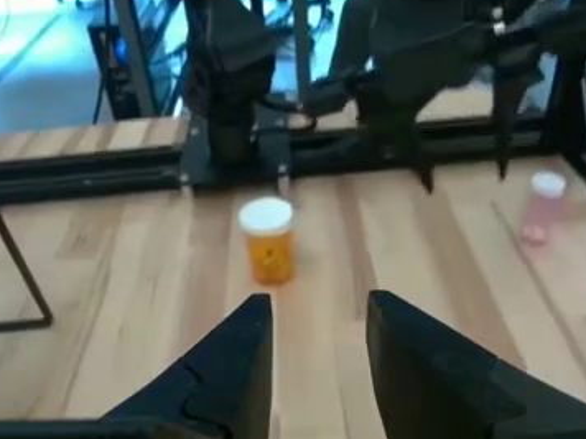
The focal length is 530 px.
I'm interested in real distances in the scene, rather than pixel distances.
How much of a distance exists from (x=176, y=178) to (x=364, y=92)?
0.286m

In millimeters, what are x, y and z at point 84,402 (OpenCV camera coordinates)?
(-153, 134, 383)

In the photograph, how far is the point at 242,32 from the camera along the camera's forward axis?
1.682ft

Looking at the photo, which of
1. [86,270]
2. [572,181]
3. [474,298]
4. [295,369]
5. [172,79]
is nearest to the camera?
[295,369]

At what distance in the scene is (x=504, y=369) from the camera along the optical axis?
0.237 ft

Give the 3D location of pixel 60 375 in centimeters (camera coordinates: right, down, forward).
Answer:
(-18.1, 12.1, 40.3)

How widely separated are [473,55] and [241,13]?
0.291 metres

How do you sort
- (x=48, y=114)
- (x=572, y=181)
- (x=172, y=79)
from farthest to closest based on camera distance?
1. (x=48, y=114)
2. (x=172, y=79)
3. (x=572, y=181)

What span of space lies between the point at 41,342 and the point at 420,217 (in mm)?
363

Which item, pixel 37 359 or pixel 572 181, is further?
pixel 572 181

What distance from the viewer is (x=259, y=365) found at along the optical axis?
0.252ft

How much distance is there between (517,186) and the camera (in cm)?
56.1

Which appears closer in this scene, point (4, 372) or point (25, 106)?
point (4, 372)

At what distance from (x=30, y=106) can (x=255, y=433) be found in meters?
3.083

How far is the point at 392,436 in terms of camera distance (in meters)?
0.090

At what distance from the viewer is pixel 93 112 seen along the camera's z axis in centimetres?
262.9

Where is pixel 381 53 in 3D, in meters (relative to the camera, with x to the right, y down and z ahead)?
(0.047, -0.090, 0.292)

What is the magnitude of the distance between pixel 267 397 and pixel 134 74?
188.4 centimetres

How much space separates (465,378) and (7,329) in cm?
46.7

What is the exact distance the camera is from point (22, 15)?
152.80 inches

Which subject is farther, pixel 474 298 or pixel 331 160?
pixel 331 160

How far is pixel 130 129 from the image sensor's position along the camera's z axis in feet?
2.398

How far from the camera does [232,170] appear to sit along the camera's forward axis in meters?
0.584
